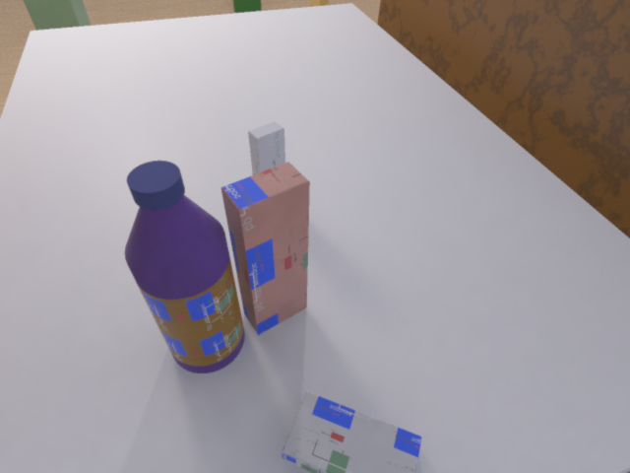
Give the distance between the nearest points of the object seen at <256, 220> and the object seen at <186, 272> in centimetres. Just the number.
0.6

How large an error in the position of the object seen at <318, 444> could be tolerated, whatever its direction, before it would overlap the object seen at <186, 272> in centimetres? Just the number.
7.3

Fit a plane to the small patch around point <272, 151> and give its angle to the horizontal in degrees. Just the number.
90

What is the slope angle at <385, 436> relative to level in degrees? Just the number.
0

